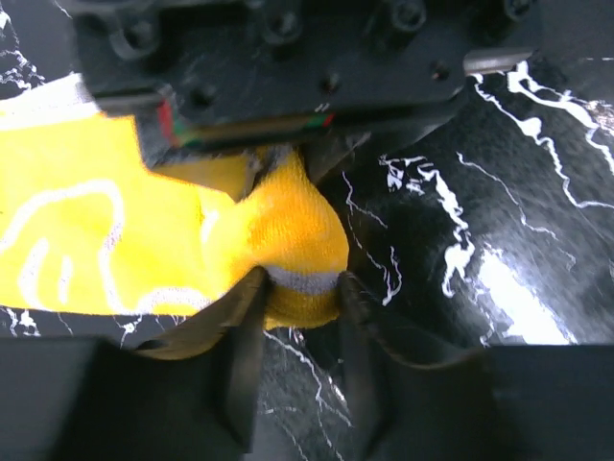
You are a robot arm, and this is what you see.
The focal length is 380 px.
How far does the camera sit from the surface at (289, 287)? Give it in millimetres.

approximately 139 millimetres

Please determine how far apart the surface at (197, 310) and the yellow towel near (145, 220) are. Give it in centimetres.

approximately 5.3 centimetres

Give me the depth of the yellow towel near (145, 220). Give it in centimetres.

approximately 18.8 centimetres

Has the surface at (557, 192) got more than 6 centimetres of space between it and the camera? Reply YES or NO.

YES

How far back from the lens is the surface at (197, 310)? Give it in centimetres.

approximately 17.8 centimetres

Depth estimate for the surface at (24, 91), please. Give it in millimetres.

approximately 230 millimetres

